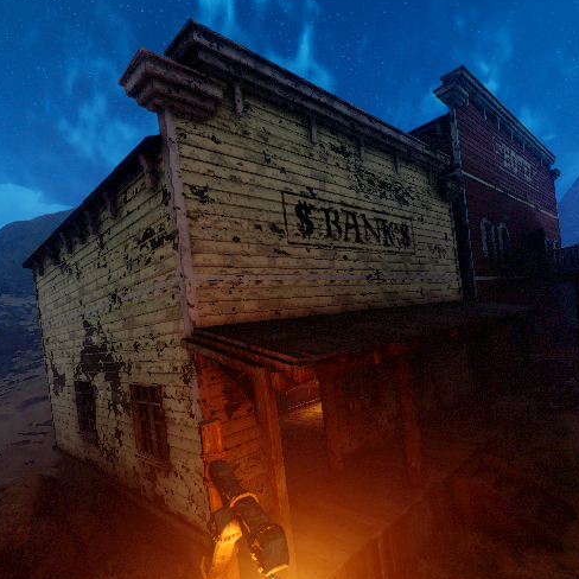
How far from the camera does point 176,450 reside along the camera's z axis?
21.1ft

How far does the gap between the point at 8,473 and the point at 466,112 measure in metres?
22.0

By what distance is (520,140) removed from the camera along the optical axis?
20.3 m

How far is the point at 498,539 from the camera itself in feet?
19.5

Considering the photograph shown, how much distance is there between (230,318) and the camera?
20.9 ft

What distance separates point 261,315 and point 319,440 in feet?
15.1

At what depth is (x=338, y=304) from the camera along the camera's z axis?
8228mm

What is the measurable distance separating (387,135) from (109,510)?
38.7 ft

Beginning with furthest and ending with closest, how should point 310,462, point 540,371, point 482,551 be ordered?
point 540,371 > point 310,462 > point 482,551

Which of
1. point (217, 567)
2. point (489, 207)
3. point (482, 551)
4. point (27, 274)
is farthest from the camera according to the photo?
point (27, 274)

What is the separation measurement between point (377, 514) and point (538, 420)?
9079mm

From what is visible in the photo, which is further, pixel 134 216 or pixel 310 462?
pixel 310 462

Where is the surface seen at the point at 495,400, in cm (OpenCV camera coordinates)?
(519, 279, 897)

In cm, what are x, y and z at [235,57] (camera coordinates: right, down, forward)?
(-87, -387, 689)

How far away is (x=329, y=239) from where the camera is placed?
8341 mm

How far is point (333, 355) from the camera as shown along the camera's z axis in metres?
4.55

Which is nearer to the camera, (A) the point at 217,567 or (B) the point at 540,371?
(A) the point at 217,567

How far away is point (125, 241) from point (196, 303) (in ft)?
8.38

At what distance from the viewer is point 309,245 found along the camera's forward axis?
25.9ft

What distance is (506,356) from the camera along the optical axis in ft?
49.9

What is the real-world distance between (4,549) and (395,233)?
10471 mm

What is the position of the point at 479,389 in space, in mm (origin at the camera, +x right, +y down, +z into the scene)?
(7249, 3813, 13624)

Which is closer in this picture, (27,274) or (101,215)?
(101,215)
